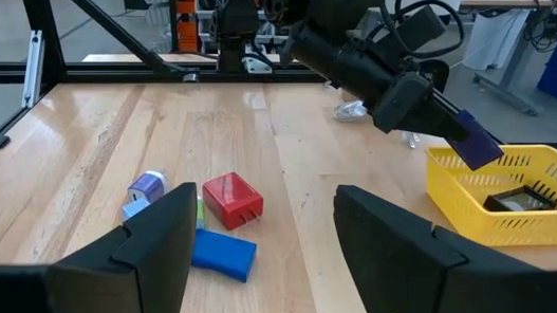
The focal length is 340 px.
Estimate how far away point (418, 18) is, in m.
0.343
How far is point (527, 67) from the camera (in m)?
2.754
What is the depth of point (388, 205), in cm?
8.6
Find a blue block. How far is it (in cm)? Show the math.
Position in the image: (472, 135)
Endpoints: (459, 155), (484, 130)
Size in pixels = √((484 - 459)² + (155 - 130)²) = 35 px
Actual size ≈ 3.5 cm
Depth = focal length × actual size / size in pixels = 340 × 3.5 / 35 = 34.0 cm
